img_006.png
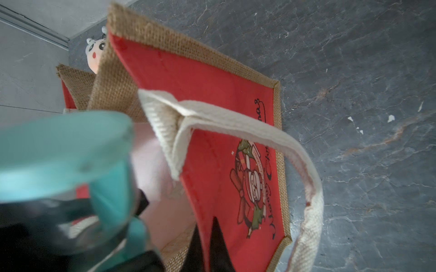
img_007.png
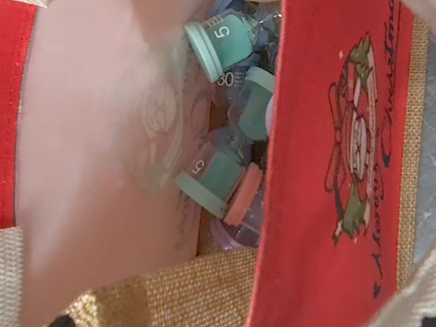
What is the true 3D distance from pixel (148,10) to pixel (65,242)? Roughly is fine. Around 5 inches.
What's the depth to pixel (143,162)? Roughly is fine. Around 11 inches.
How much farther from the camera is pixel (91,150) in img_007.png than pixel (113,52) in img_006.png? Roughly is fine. 7 inches.
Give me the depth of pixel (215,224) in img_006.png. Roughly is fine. Around 3 inches.
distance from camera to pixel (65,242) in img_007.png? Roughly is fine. Around 9 inches.
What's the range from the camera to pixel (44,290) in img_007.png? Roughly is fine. Around 8 inches.
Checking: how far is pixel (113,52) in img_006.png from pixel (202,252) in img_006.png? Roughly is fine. Around 4 inches.
